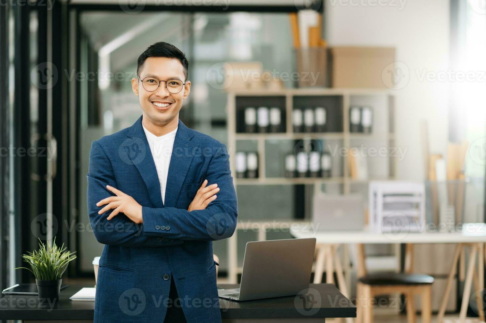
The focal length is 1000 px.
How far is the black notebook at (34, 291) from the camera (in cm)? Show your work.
Opposite edges: (6, 288), (62, 290)
True size ≈ 26.0 cm
Size in pixels = sqrt((62 - 6)^2 + (290 - 288)^2) = 56 px
Distance from the camera = focal length * true size / size in pixels = 1000 * 26.0 / 56 = 464.3 cm
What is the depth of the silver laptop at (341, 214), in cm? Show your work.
Opposite edges: (312, 212), (364, 212)
True size ≈ 31.3 cm
Size in pixels = 364 - 312 = 52 px
Distance from the camera = focal length * true size / size in pixels = 1000 * 31.3 / 52 = 601.9 cm
